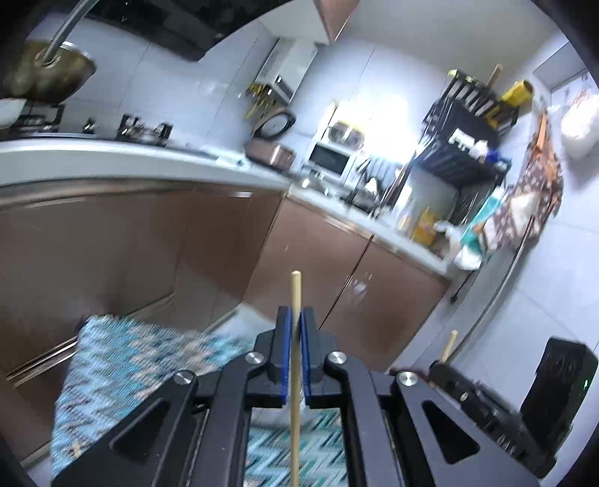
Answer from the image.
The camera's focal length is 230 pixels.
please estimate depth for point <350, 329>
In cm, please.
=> Point <350, 329> sits about 110 cm away.
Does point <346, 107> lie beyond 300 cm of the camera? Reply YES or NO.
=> NO
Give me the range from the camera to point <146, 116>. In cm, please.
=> That's 69 cm.
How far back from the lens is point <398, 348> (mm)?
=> 1044 mm.
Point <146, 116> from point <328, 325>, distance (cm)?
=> Roughly 130 cm in a straight line.
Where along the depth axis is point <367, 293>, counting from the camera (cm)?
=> It's about 104 cm away.
